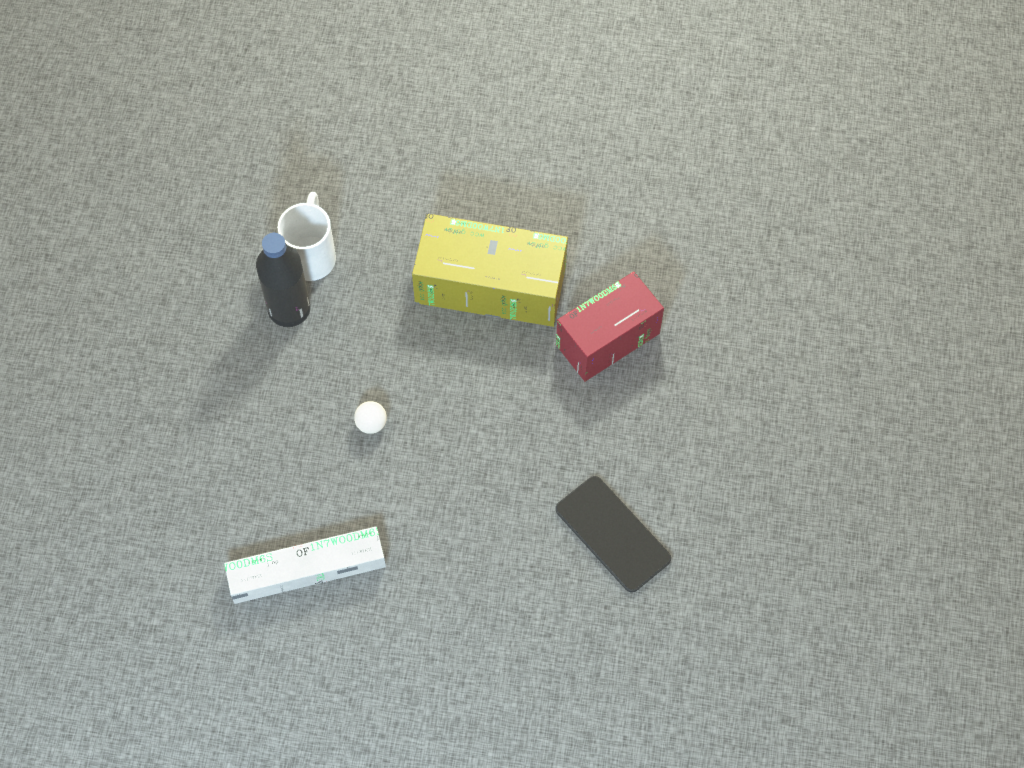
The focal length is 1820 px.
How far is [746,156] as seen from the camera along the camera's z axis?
260.5 cm

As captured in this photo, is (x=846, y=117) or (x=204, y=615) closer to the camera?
(x=204, y=615)

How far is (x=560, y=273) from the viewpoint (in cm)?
242.9

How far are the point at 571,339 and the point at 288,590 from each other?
493 mm

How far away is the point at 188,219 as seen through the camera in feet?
8.397

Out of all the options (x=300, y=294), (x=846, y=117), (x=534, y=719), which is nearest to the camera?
(x=534, y=719)

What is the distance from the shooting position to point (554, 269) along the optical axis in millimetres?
2430

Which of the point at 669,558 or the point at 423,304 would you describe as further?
the point at 423,304

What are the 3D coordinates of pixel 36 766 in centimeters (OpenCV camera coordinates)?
(-58.6, 47.1, 223.9)

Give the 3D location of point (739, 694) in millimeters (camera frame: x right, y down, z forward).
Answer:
(285, 389, 2279)

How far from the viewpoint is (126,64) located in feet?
8.750

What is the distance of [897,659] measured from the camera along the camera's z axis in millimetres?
2298

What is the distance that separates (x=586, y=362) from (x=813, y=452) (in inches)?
12.81

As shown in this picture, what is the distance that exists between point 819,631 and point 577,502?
35.1 centimetres

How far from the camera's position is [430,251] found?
2.441 meters

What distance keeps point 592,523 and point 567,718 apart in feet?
0.845

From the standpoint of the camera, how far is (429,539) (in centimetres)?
236.3
